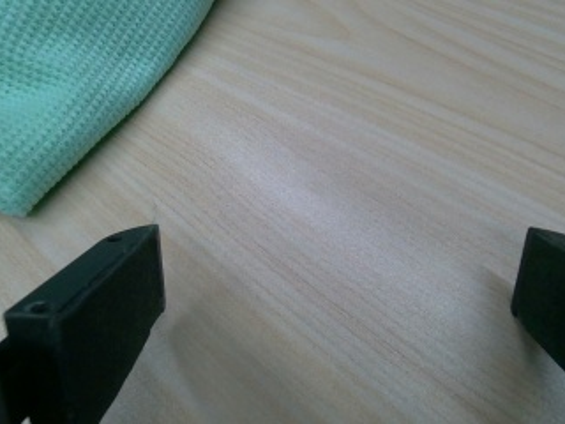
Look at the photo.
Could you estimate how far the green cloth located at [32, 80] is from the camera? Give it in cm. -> 12.8 cm
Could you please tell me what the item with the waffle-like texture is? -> A mint-green cloth
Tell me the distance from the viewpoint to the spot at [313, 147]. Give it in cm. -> 12.7 cm
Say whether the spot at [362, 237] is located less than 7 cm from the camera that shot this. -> No
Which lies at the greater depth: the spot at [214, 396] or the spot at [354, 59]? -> The spot at [354, 59]
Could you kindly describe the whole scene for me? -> This is a close-up view of a light, wood-grained surface, with a textured mint-green cloth partly visible in the upper left corner. Two black gripper fingers reach in from the lower left and the right edge, and there is nothing between them but the bare surface.
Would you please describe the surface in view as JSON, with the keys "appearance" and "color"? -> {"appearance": "wood grain", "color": "light tan"}
